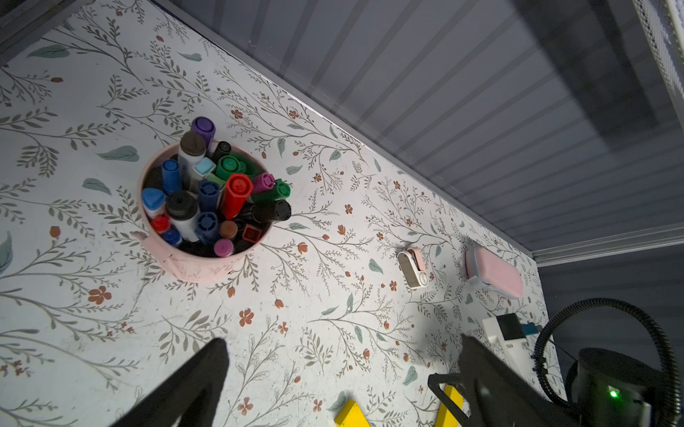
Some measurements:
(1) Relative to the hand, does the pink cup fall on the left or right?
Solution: To line up with the pink cup, the gripper must shift left.
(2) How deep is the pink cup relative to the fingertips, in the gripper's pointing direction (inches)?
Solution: The fingertips would come level with the pink cup after a forward move of 2.9 inches.
